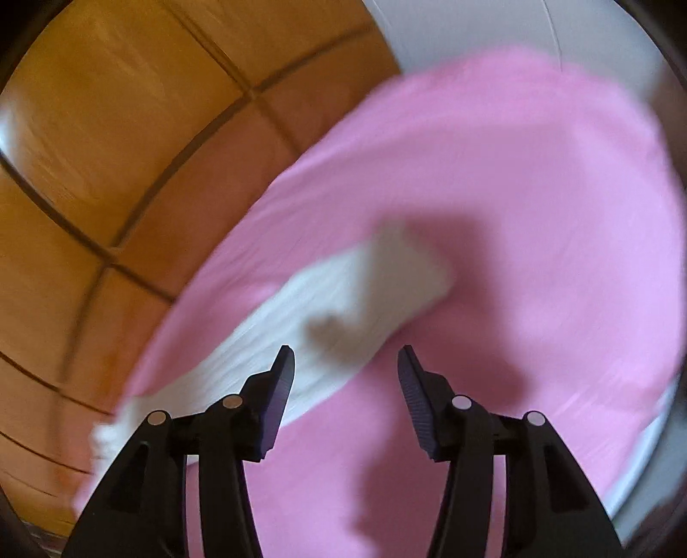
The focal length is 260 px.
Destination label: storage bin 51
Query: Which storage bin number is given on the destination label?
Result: The destination label gives storage bin 51.
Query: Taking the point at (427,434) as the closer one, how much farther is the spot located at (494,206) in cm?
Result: 10.1 cm
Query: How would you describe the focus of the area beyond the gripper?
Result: The area beyond the gripper is noticeably blurred and out of focus.
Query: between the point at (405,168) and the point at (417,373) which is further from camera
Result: the point at (405,168)
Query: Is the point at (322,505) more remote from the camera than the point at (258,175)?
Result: no
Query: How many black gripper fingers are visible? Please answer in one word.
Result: Two
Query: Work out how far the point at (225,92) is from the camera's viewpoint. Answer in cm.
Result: 31.8 cm
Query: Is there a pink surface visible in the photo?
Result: Yes, there is.
